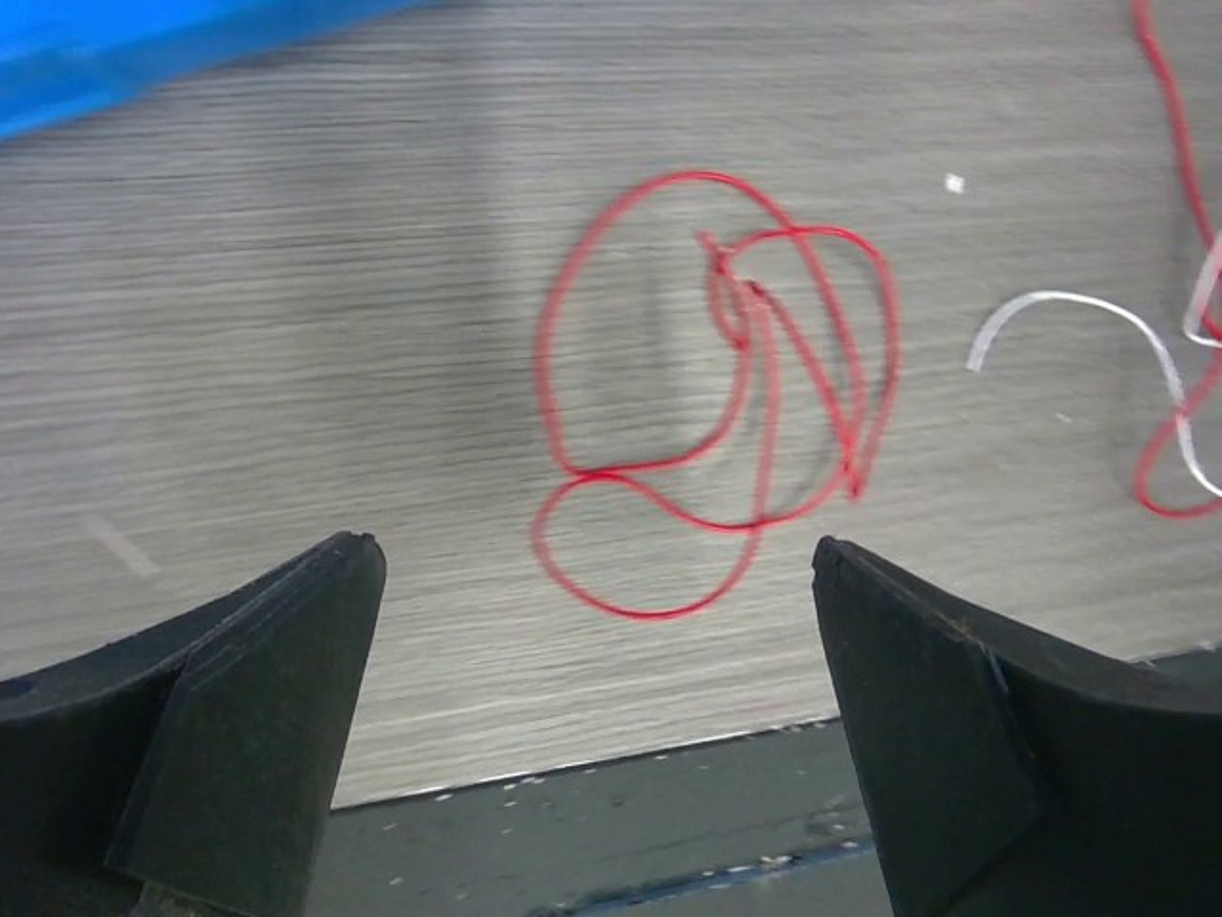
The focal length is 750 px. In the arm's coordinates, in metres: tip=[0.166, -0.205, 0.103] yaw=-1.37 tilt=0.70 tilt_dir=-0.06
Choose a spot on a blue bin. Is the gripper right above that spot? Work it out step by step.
Blue bin: at (79, 58)
Going straight down, the gripper lands at: (538, 462)
Offset right in the picture: about -0.095 m
Offset up in the picture: about 0.096 m
Picture right, in the arm's axes = (cos(yaw), sin(yaw)) = (cos(-1.37), sin(-1.37)) = (0.199, -0.980)
Picture up, in the arm's axes = (-sin(yaw), cos(yaw)) = (0.980, 0.199)
Move = offset right * picture right + offset up * picture up = -0.095 * (0.199, -0.980) + 0.096 * (0.980, 0.199) = (0.075, 0.112) m
New position = tip + move = (0.166, -0.205) + (0.075, 0.112) = (0.241, -0.093) m
Distance to move = sqrt(0.075^2 + 0.112^2) = 0.135 m
Lined up (within 0.02 m)? 0.135 >= 0.02, so no
